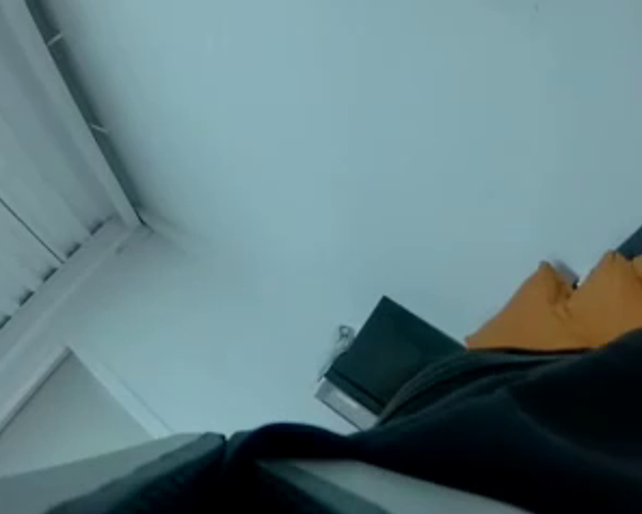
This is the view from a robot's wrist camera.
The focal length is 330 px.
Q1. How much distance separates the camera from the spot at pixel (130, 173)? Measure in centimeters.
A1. 225.2 cm

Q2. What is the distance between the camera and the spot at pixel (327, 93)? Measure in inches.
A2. 38.5 in

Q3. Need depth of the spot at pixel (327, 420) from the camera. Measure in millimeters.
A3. 1965 mm

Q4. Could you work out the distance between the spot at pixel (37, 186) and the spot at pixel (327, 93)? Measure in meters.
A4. 2.105 m

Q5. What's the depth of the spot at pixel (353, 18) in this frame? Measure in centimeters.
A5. 75.8 cm

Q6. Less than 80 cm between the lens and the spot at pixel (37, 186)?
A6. No

